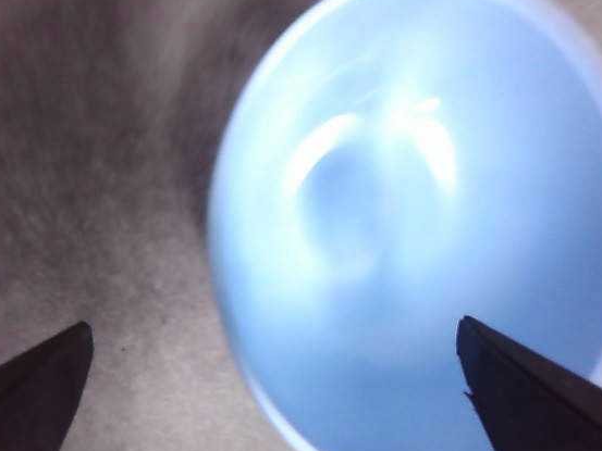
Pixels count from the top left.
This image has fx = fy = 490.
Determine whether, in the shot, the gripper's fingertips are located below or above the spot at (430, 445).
Above

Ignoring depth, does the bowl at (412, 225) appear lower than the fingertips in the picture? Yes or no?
No

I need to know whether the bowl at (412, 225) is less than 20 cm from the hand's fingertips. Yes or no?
Yes

